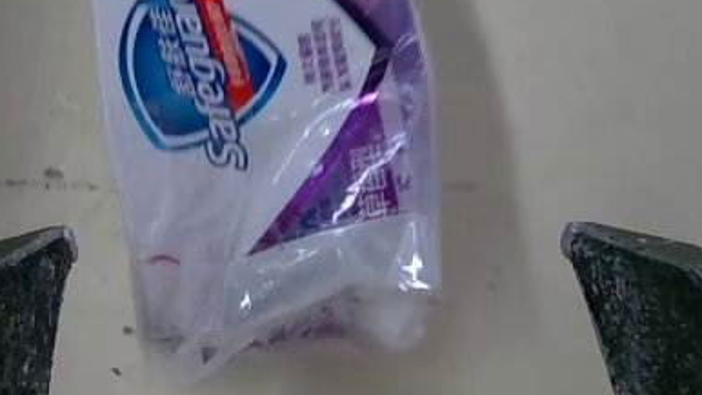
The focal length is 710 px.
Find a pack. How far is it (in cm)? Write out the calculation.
Pixel: (259, 108)
Endpoints: (102, 80), (421, 48)
Apparent span = sqrt((421 - 102)^2 + (80 - 48)^2) = 321 px
True span: about 5.9 cm
Depth = focal length * true span / apparent span = 710 * 5.9 / 321 = 13.0 cm
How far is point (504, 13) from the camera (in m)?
0.18
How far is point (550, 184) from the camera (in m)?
0.16
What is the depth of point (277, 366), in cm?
14.2
